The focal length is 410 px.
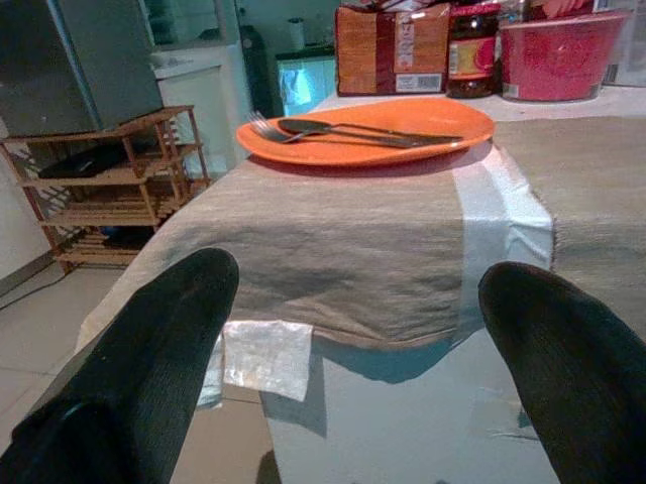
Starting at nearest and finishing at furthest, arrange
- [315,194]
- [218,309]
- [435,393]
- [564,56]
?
[218,309], [315,194], [435,393], [564,56]

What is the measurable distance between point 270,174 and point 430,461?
0.285 metres

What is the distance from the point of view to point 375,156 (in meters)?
0.286

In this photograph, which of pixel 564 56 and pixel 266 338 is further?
pixel 564 56

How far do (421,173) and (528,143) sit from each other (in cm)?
11.3

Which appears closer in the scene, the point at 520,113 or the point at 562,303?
the point at 562,303

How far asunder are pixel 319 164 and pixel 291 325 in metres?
0.127

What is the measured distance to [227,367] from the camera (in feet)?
0.998

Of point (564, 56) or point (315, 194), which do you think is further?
point (564, 56)

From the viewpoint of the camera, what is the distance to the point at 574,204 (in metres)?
0.226

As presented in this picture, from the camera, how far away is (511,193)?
247 millimetres

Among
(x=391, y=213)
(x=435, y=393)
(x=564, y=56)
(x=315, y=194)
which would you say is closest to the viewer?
(x=391, y=213)

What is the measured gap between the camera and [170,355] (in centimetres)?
6.7

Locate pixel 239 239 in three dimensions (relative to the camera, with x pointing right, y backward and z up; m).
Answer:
(-0.054, -0.258, 0.002)

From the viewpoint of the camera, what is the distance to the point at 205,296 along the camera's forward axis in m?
0.085

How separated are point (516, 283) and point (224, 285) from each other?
6.7 cm

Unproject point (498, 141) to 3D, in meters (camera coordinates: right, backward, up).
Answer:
(0.147, -0.348, 0.087)

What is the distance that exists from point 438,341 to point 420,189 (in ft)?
0.329

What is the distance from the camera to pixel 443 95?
59.0 centimetres

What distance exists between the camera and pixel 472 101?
0.534 meters

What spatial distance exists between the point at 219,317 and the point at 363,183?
0.672 feet

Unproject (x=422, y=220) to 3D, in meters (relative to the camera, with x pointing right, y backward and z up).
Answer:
(0.054, -0.228, 0.012)

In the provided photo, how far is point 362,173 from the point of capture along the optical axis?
30.1cm
